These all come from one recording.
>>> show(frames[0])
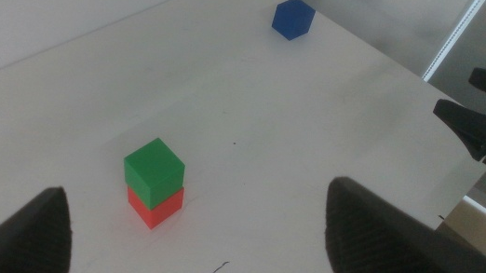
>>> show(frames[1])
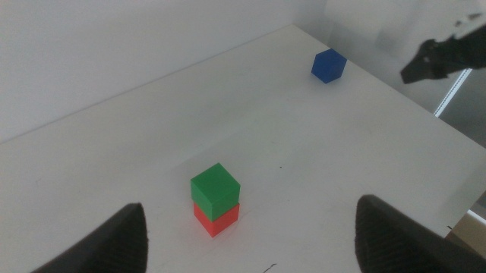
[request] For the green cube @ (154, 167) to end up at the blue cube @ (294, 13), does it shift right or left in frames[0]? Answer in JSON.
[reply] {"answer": "right"}
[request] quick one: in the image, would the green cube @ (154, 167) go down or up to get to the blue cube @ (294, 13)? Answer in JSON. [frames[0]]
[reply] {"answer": "up"}
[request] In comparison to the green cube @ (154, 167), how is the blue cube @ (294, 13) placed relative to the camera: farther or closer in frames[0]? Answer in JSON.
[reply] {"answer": "farther"}
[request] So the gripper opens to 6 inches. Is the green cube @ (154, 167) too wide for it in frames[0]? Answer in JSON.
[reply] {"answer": false}
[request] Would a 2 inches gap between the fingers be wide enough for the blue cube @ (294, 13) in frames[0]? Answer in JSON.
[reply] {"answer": false}
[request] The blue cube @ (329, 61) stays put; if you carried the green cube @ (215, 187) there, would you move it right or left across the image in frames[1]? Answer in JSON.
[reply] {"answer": "right"}
